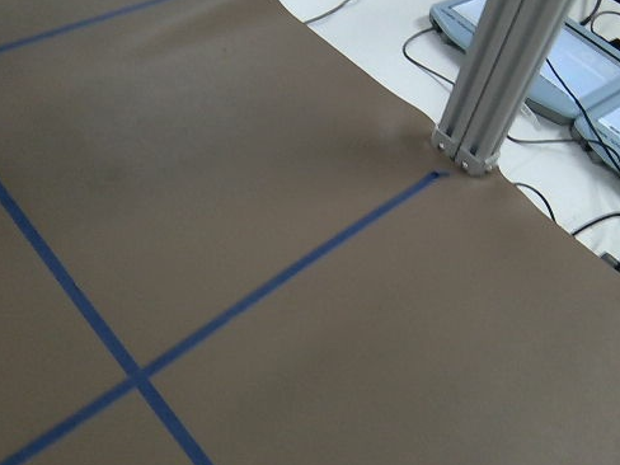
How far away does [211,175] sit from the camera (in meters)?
0.590

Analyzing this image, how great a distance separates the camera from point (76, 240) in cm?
52.3

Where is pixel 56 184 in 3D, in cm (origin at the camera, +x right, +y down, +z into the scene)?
(-23.7, -4.5, 56.3)

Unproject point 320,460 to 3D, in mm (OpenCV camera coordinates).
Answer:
(8, 163, 418)

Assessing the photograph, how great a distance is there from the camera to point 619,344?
1.659ft

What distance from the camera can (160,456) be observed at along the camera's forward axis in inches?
16.17

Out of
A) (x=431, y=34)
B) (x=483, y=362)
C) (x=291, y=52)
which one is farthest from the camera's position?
(x=431, y=34)

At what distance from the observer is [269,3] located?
2.663ft

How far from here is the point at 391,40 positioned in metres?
0.981

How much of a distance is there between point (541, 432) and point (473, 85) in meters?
0.317

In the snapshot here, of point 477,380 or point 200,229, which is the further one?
point 200,229

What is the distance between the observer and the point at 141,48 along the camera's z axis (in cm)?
71.4

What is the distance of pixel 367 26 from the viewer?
1002 millimetres

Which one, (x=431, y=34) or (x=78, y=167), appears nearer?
(x=78, y=167)

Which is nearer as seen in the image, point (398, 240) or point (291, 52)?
point (398, 240)

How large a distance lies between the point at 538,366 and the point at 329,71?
0.427 meters

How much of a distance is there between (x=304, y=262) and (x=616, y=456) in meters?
0.297

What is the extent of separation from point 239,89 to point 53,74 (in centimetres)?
20.3

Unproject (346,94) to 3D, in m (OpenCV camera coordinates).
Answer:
(0.043, -0.164, 0.699)

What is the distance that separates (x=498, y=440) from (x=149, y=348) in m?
0.278

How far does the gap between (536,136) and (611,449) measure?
518 mm

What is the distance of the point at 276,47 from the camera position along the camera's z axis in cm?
74.5

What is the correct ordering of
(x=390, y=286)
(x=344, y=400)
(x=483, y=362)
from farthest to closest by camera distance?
1. (x=390, y=286)
2. (x=483, y=362)
3. (x=344, y=400)
